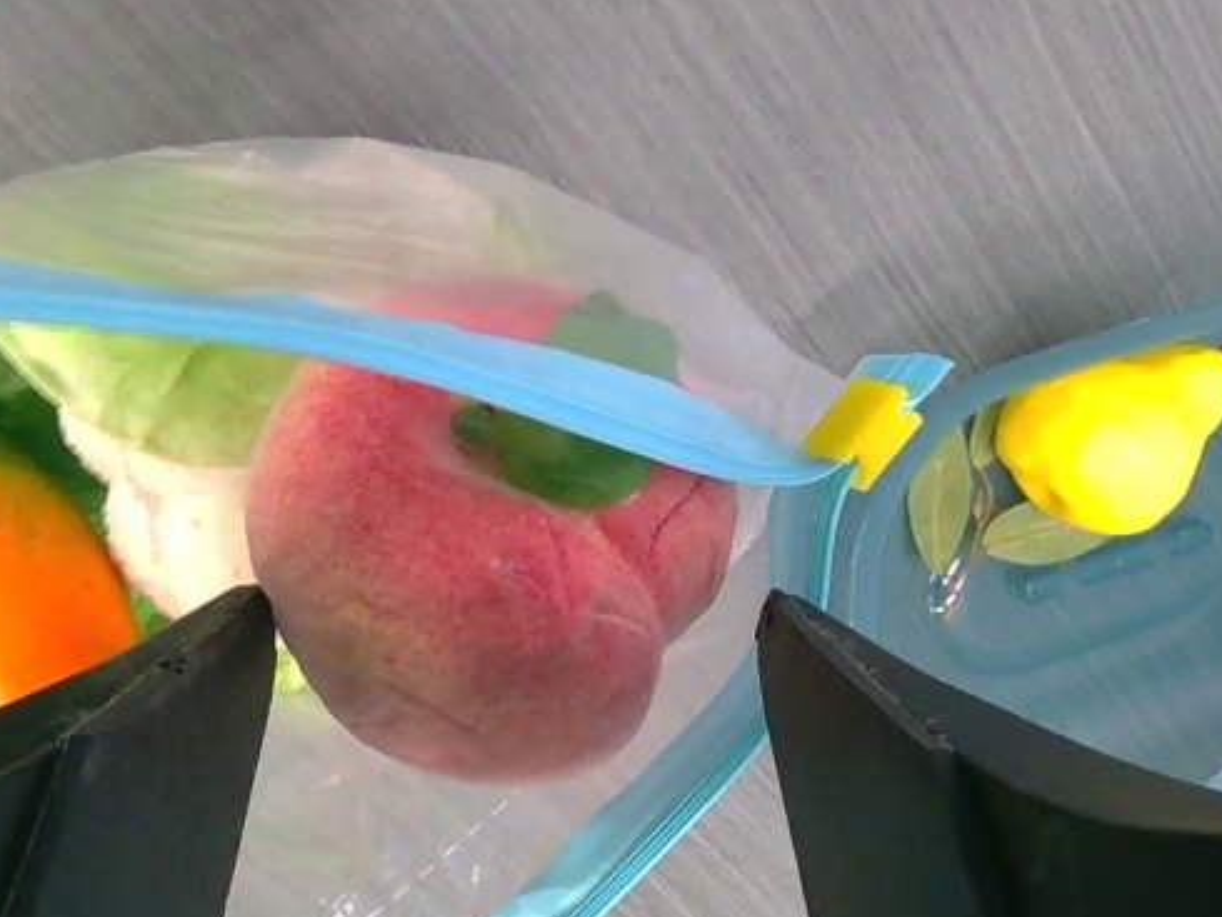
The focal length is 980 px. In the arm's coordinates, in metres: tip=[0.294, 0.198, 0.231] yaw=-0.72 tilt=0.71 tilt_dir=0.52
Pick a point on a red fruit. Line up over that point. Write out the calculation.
Red fruit: at (483, 630)
Spot straight below the gripper: (515, 611)
Gap right in the image ~ -0.010 m
Gap up in the image ~ 0.006 m
Image right, in the arm's axes = (cos(yaw), sin(yaw)) = (cos(-0.72), sin(-0.72)) = (0.752, -0.659)
Image up, in the arm's axes = (-sin(yaw), cos(yaw)) = (0.659, 0.752)
Move = gap right * image right + gap up * image up = -0.010 * (0.752, -0.659) + 0.006 * (0.659, 0.752) = (-0.004, 0.011) m
Goal = tip + move = (0.294, 0.198) + (-0.004, 0.011) = (0.290, 0.209) m
Length of the move = sqrt((-0.004)**2 + 0.011**2) = 0.012 m
Already lined up (within 0.02 m)? 0.012 < 0.02, so yes
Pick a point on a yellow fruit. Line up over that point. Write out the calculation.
Yellow fruit: at (1105, 443)
Spot straight below the gripper: (515, 611)
Gap right in the image ~ 0.275 m
Gap up in the image ~ -0.007 m (as if seen from straight overhead; perspective puts the point's pixel above the landing spot)
Image right, in the arm's axes = (cos(yaw), sin(yaw)) = (cos(-0.72), sin(-0.72)) = (0.752, -0.659)
Image up, in the arm's axes = (-sin(yaw), cos(yaw)) = (0.659, 0.752)
Move = gap right * image right + gap up * image up = 0.275 * (0.752, -0.659) + (-0.007) * (0.659, 0.752) = (0.202, -0.186) m
Goal = tip + move = (0.294, 0.198) + (0.202, -0.186) = (0.496, 0.012) m
Length of the move = sqrt(0.202**2 + (-0.186)**2) = 0.275 m
Already lined up (within 0.02 m)? 0.275 >= 0.02, so no
